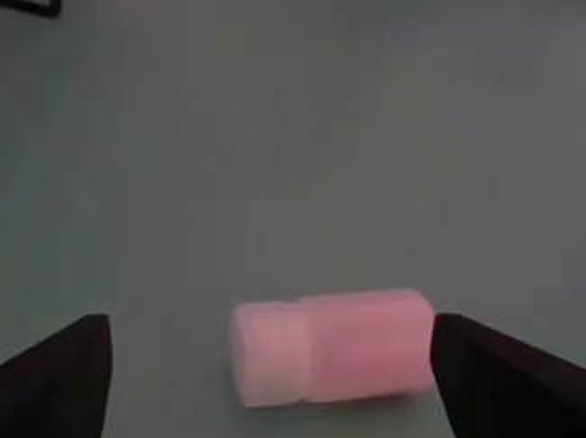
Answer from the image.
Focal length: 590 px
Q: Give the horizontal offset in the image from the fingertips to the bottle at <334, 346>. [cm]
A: 2.4 right
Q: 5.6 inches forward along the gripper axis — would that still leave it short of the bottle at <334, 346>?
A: no
